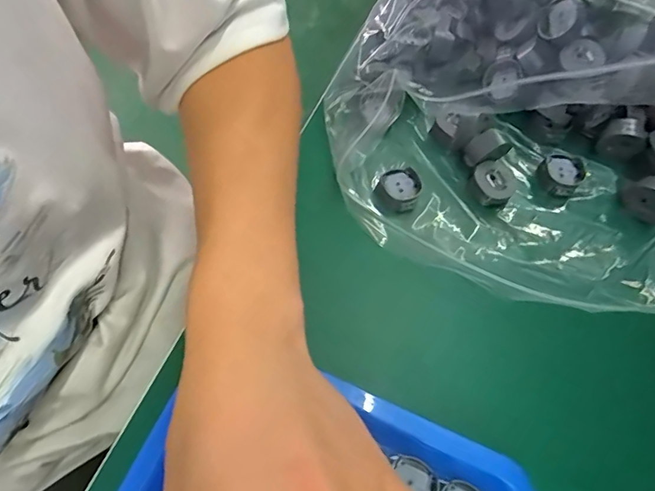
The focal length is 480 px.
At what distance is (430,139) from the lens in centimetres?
33.3

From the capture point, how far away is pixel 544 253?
0.296 m

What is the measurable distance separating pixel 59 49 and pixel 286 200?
12.4 cm

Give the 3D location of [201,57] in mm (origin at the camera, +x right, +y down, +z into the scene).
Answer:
(-74, -110, 275)

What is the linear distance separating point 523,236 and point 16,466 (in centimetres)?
36.7

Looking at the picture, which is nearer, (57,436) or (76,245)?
(76,245)

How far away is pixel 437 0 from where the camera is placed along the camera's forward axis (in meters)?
0.324

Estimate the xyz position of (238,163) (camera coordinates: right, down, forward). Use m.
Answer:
(-0.045, -0.042, 0.240)

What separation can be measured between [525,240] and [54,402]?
0.330 metres

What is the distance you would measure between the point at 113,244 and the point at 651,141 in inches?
13.75

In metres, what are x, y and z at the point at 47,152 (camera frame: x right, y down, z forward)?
(-0.136, -0.045, 0.226)

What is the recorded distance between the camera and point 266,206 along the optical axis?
0.764 feet

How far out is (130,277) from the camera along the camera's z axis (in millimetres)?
353

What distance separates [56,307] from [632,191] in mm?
360

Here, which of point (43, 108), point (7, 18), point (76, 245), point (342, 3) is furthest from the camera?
point (342, 3)

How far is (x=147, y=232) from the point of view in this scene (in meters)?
0.384

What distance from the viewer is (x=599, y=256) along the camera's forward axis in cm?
29.8

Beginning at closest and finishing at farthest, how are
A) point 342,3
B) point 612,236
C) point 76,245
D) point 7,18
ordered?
point 7,18, point 76,245, point 612,236, point 342,3

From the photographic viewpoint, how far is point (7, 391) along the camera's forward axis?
0.260 m

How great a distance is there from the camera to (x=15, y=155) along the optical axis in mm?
209

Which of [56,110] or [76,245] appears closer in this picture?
[56,110]

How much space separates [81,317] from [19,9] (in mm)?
182

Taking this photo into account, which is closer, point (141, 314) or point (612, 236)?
point (612, 236)
